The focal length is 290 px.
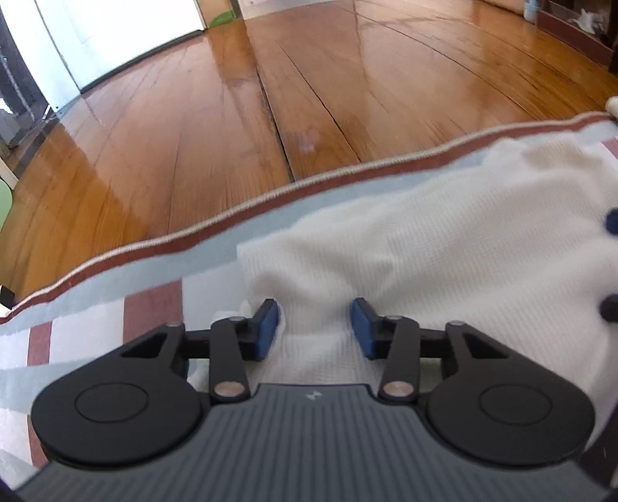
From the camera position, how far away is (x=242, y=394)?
63 millimetres

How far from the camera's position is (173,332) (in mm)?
87

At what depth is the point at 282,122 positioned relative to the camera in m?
0.367

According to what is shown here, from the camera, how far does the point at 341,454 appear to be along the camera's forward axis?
1.90 inches

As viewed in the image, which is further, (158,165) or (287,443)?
(158,165)

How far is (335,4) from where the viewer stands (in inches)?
35.18

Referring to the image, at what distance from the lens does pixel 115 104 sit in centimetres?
54.2

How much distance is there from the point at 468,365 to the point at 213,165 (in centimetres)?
34.1

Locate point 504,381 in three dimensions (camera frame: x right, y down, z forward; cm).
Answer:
(5.3, 3.6, 6.1)

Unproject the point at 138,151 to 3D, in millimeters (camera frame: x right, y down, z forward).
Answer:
(-278, -159, 381)

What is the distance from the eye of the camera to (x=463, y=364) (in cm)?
7.2

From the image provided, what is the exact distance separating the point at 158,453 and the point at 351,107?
42.0 centimetres

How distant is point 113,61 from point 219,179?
3.953ft

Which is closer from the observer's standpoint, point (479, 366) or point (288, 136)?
point (479, 366)

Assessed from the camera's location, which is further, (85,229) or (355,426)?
(85,229)

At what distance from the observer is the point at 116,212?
0.309 metres

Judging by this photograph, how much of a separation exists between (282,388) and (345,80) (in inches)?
19.44

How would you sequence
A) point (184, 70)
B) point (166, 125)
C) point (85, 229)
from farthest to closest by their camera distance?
point (184, 70)
point (166, 125)
point (85, 229)

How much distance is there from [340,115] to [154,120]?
0.342 m

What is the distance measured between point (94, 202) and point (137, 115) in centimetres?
25.3

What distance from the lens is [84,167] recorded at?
394mm

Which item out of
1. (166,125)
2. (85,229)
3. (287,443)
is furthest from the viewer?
(166,125)

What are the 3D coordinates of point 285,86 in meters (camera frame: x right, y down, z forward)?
(-0.047, -0.282, 0.435)
